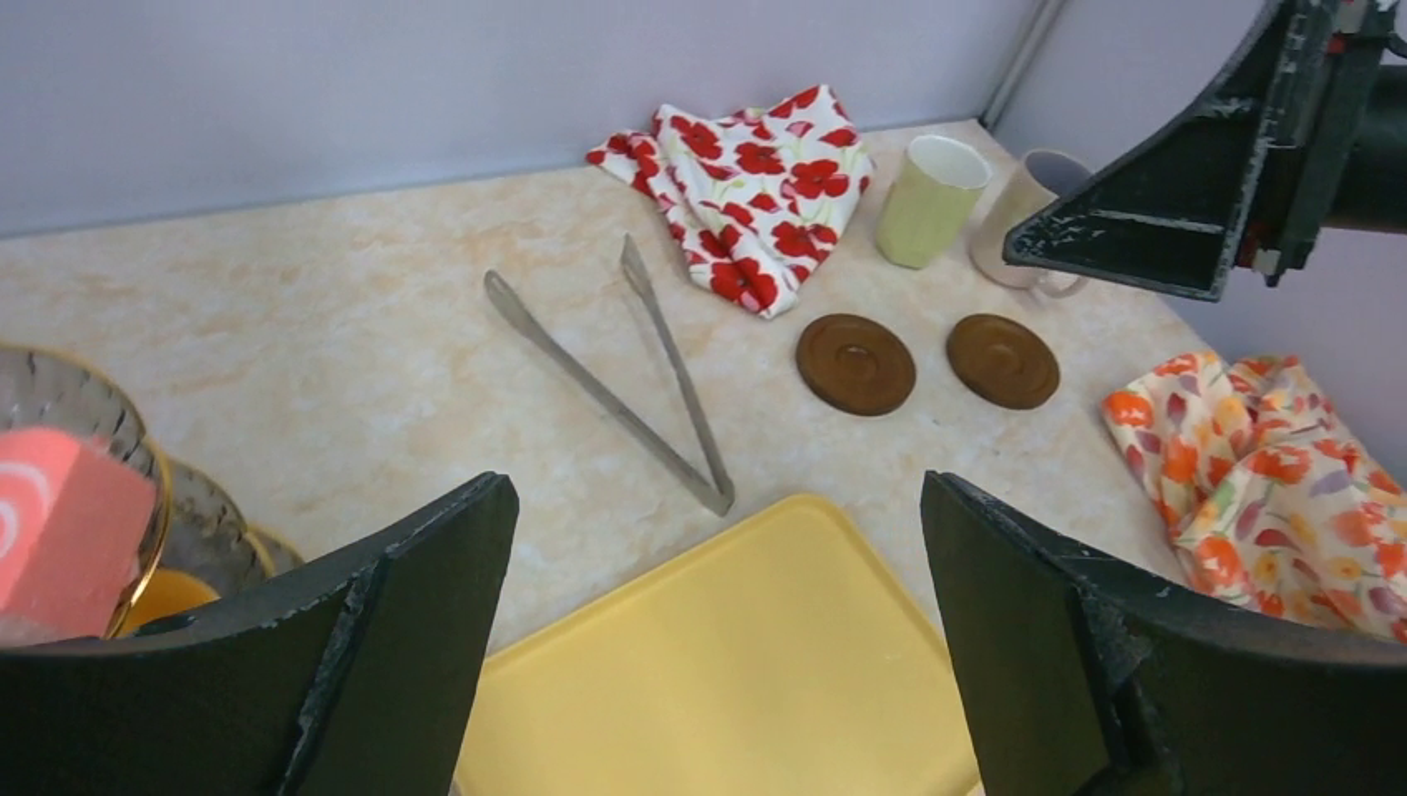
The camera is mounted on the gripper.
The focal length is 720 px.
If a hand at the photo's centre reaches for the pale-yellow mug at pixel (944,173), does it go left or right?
right
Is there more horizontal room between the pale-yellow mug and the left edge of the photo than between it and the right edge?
yes
